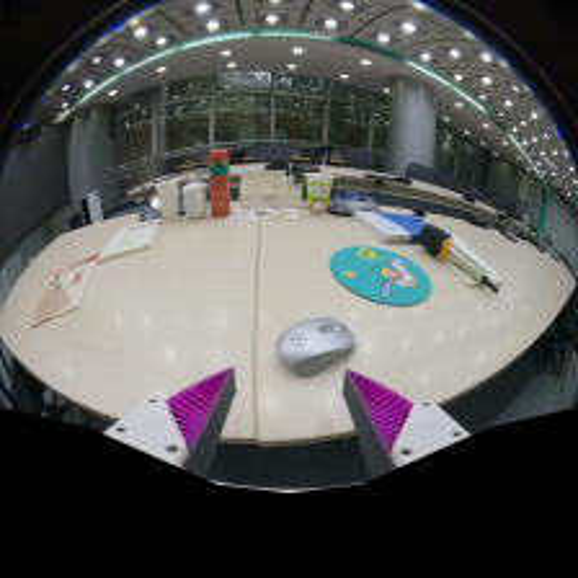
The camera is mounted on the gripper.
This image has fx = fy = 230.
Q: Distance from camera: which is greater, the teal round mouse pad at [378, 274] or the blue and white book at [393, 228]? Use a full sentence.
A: Depth comparison of the teal round mouse pad at [378, 274] and the blue and white book at [393, 228]: the farther is the blue and white book.
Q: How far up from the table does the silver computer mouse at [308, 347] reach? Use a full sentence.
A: As it sits, the silver computer mouse at [308, 347] is 1.3 inches tall.
